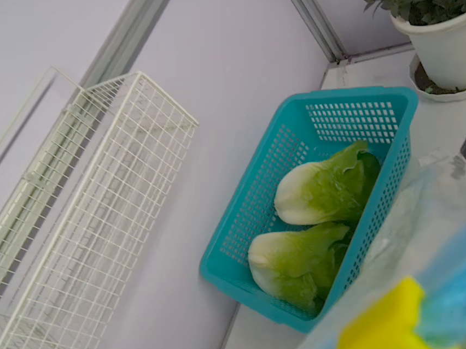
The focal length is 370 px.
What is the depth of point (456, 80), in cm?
56.6
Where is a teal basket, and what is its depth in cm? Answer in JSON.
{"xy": [332, 118], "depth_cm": 65.0}
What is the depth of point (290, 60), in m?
0.76
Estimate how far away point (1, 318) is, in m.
0.41
